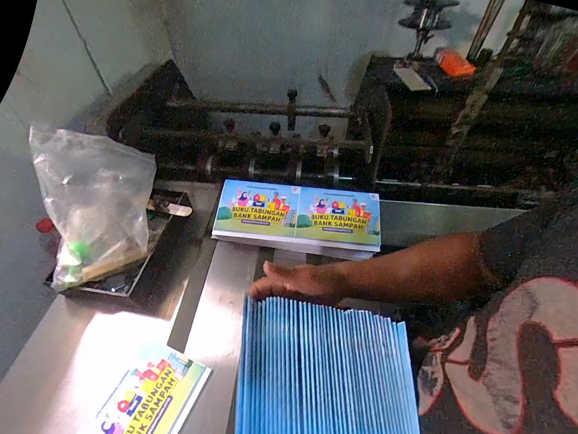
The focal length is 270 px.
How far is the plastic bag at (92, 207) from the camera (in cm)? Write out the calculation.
Endpoints: (59, 128), (59, 292)
True size: about 27.4 cm
Apparent size = 292 - 128 = 164 px
Depth = focal length * true size / apparent size = 270 * 27.4 / 164 = 45.1 cm
